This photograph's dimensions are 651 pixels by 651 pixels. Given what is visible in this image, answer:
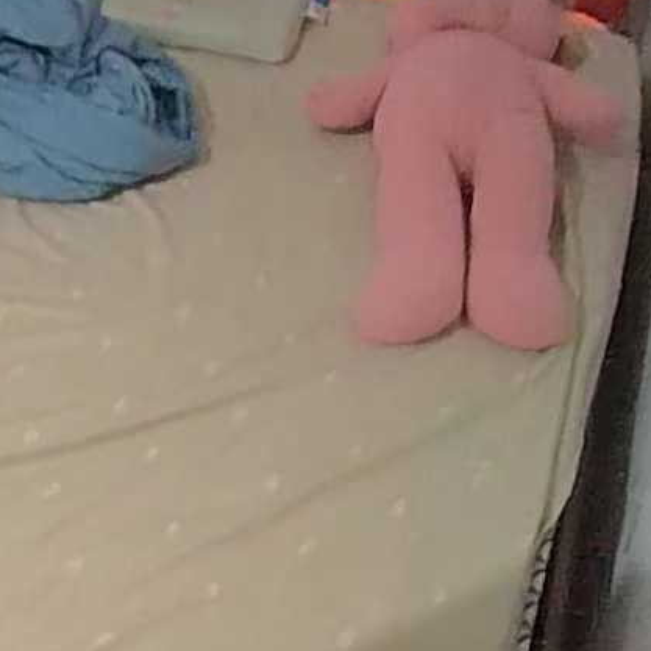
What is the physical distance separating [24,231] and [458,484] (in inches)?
28.25

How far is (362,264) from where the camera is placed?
52.47 inches

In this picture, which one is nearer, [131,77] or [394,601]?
[394,601]

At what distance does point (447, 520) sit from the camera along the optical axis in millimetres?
995

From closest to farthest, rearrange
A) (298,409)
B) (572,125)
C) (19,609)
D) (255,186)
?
(19,609) → (298,409) → (572,125) → (255,186)

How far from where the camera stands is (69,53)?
1.389 meters

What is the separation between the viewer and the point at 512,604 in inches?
36.22

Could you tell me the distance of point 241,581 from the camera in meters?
0.967

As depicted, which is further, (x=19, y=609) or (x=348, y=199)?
(x=348, y=199)

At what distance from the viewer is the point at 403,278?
51.05 inches

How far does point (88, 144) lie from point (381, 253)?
0.456 metres

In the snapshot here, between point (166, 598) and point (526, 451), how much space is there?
42.9 centimetres

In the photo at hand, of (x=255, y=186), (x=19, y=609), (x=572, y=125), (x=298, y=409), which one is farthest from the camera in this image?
(x=255, y=186)

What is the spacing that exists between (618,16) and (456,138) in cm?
63.7

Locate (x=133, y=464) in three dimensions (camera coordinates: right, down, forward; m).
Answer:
(-0.219, 0.158, 1.043)

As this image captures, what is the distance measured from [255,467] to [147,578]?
0.173m

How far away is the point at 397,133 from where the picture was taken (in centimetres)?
134.6

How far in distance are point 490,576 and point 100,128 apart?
2.805 feet

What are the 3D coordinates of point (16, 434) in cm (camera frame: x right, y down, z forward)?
(-37.1, 13.1, 109.4)

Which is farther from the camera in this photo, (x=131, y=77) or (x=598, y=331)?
(x=131, y=77)

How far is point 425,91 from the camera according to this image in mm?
1314

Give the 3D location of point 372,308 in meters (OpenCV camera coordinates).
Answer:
(0.064, -0.023, 1.277)

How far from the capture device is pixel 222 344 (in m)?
1.182
